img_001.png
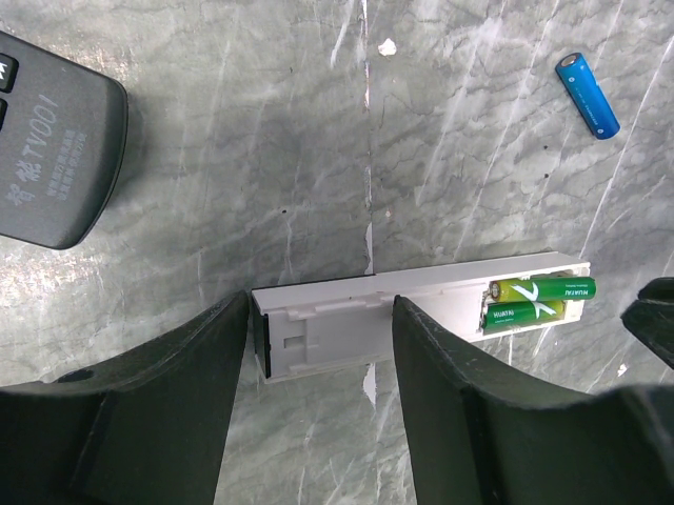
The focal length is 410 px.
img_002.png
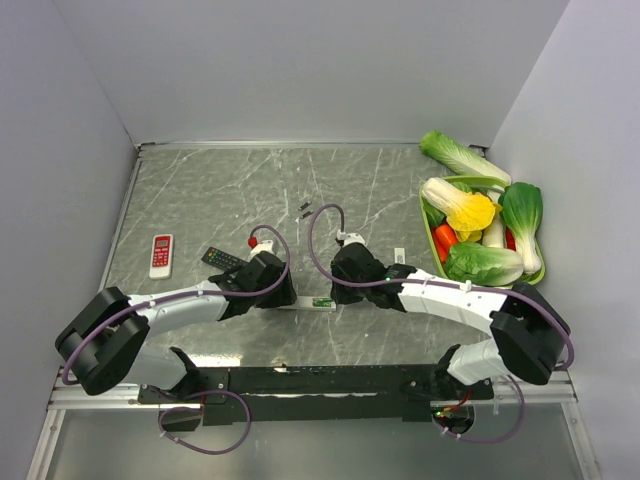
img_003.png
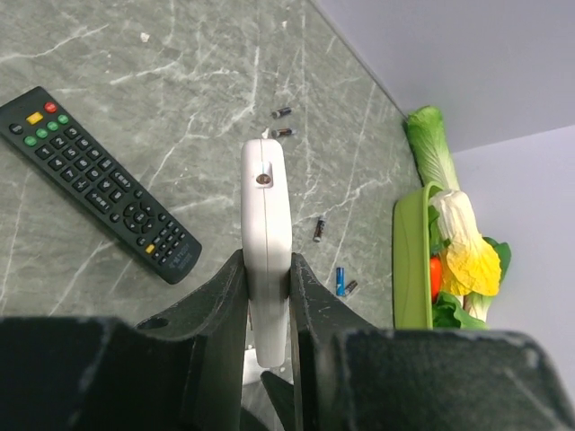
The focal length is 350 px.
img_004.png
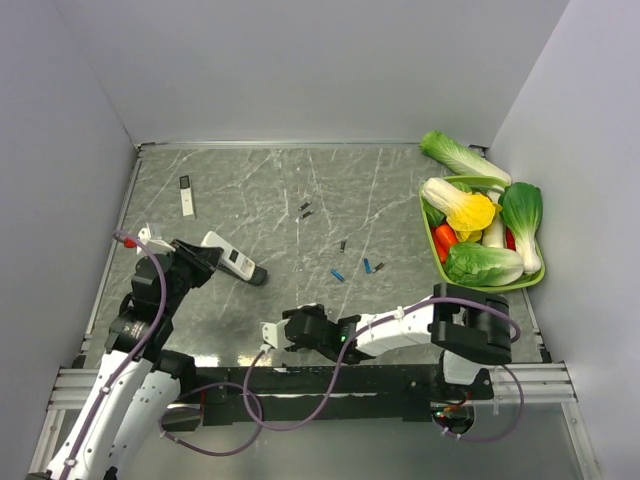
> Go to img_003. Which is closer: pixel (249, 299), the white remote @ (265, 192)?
Pixel (249, 299)
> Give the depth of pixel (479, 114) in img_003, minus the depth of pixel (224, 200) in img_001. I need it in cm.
67.8 centimetres
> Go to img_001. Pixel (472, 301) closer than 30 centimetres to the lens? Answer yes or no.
Yes
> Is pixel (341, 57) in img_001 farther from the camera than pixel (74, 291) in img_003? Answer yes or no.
No
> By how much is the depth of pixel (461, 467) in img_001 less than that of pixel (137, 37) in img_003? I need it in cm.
27.1 centimetres
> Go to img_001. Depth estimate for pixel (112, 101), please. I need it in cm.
10.2 centimetres
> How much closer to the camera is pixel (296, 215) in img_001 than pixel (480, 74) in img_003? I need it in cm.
56.2 centimetres
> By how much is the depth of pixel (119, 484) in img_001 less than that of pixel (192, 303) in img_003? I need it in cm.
2.2 centimetres
